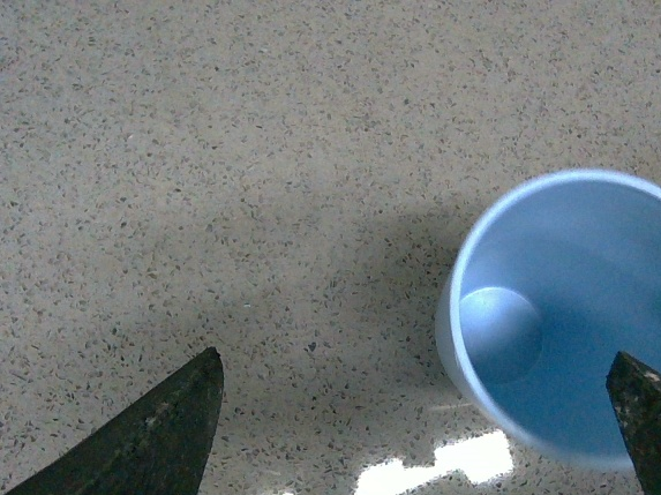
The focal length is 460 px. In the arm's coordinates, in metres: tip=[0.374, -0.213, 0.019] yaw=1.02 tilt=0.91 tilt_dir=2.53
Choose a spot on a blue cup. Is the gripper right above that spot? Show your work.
Blue cup: pixel (539, 322)
Going straight down, the gripper lands at: (362, 427)
Error right in the image: about 0.085 m
Error up in the image: about 0.051 m
Image right, in the arm's axes = (cos(yaw), sin(yaw)) = (cos(1.02), sin(1.02)) = (0.523, 0.852)
Image up, in the arm's axes = (-sin(yaw), cos(yaw)) = (-0.852, 0.523)
Move = error right * image right + error up * image up = 0.085 * (0.523, 0.852) + 0.051 * (-0.852, 0.523) = (0.001, 0.099) m
Target = tip + move = (0.374, -0.213) + (0.001, 0.099) = (0.375, -0.114) m
Length of the move = sqrt(0.001^2 + 0.099^2) = 0.099 m
Lined up (within 0.02 m)? 0.099 >= 0.02, so no
